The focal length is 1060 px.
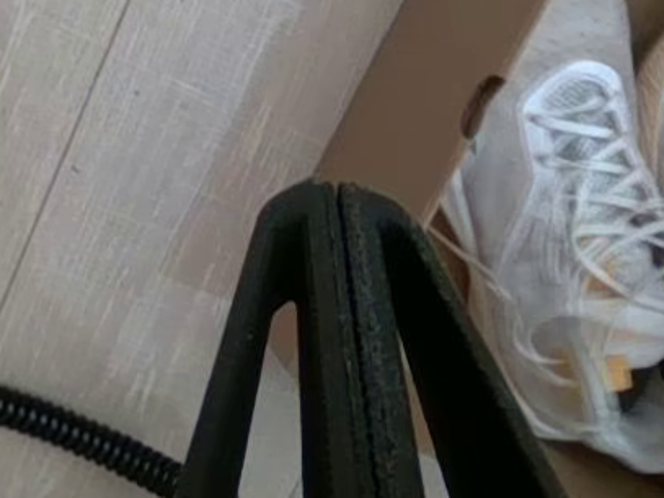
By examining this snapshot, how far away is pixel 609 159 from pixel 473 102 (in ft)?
0.34

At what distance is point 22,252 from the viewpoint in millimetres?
537

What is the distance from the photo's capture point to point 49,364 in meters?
0.56

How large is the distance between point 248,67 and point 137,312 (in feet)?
0.47

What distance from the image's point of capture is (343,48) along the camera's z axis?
0.55m

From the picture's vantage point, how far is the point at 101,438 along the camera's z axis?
56.6 centimetres

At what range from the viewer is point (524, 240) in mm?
537

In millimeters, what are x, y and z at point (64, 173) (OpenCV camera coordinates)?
(-137, -38, 529)

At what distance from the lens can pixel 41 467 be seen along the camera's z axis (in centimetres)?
58.2

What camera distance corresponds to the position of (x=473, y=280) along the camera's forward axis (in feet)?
1.80

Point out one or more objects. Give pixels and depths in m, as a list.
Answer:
- shoes (635, 203): 0.537 m

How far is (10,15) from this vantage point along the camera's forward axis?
1.624 ft

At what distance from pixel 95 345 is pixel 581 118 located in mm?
277

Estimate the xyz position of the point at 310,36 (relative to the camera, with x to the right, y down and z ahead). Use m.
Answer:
(-0.013, -0.108, 0.540)

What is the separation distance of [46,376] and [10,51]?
177 mm
